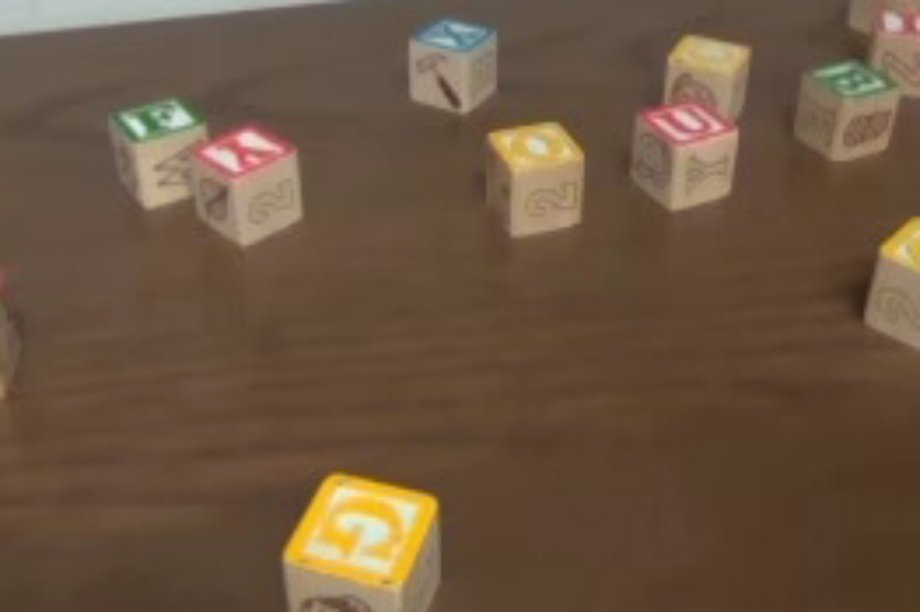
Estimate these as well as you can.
Assuming identical actual sizes, which would cover more pixels: the pale block near <369, 540> or the green-faced cube near <159, 131>? Format: JSON
=> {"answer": "the pale block"}
Sliding the pale block near <369, 540> toward the green-faced cube near <159, 131>? Push it right or left, as the camera sees it? Format: JSON
=> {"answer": "left"}
If a robot cleared objects in order of distance from the camera, nearest first, would the pale block near <369, 540> be cleared before the green-faced cube near <159, 131>? Format: JSON
=> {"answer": "yes"}
Suppose I mirror this picture across its vertical axis. Would the green-faced cube near <159, 131> then appear on the right or left? Format: JSON
=> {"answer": "right"}
